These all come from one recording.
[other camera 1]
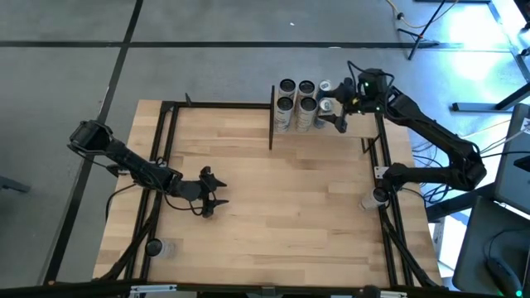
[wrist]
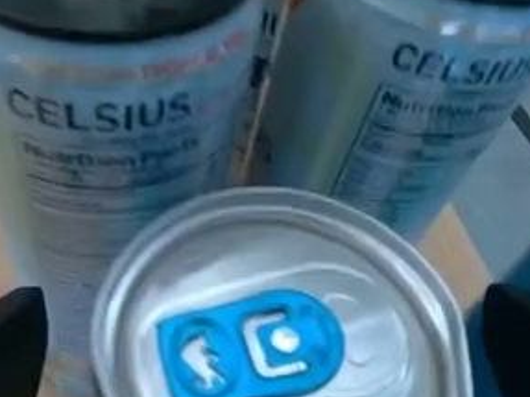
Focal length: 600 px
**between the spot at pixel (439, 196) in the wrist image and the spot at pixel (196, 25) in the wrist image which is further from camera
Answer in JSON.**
{"result": "spot at pixel (439, 196) in the wrist image"}

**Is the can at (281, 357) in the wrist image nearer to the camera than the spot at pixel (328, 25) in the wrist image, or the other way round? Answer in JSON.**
{"result": "can at (281, 357) in the wrist image"}

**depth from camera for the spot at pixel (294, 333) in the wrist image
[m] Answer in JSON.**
{"result_m": 0.083}

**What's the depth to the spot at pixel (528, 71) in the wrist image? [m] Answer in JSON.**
{"result_m": 0.121}

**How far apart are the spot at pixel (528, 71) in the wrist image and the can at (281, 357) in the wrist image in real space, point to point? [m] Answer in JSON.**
{"result_m": 0.078}

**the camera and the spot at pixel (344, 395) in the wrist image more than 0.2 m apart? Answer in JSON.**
{"result": false}

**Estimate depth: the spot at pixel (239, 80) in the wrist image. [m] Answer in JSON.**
{"result_m": 0.106}

